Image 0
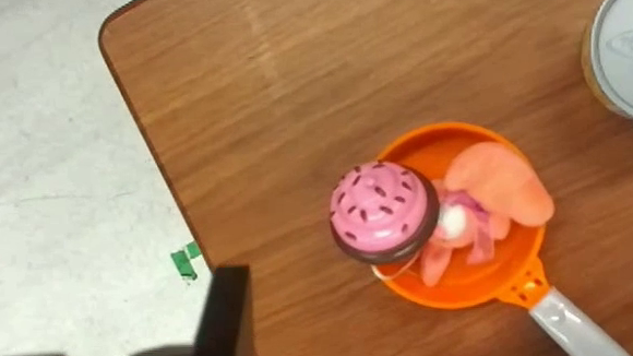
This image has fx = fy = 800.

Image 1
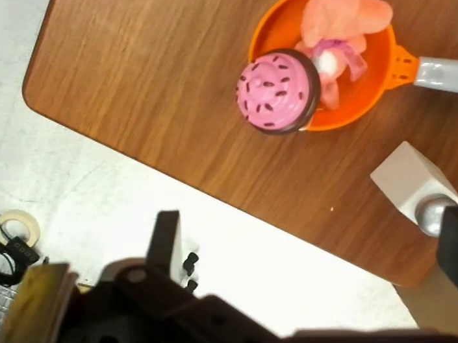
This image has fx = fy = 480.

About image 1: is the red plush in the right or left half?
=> right
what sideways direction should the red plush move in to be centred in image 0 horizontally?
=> left
